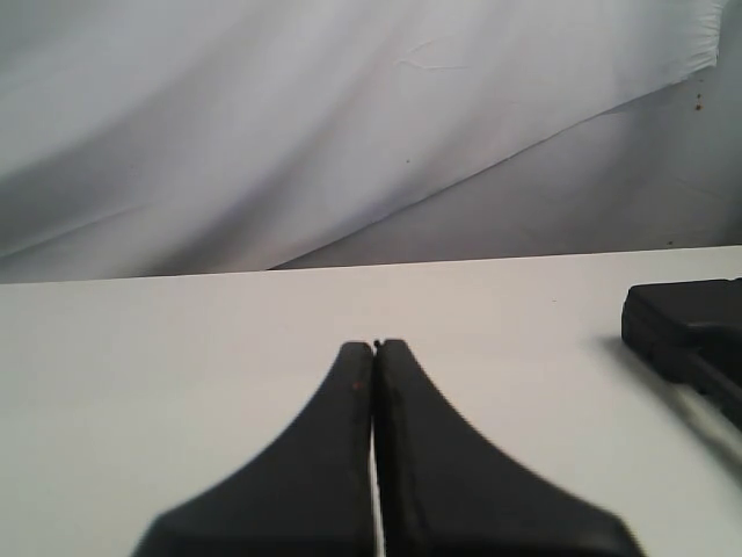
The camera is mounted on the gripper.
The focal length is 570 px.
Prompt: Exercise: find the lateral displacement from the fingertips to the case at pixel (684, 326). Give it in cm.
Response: 25.3 right

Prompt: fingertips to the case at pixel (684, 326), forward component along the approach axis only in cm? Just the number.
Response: 31.5

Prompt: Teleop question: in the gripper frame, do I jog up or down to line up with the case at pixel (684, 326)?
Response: down

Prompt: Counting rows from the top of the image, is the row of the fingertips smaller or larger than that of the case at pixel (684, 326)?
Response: larger

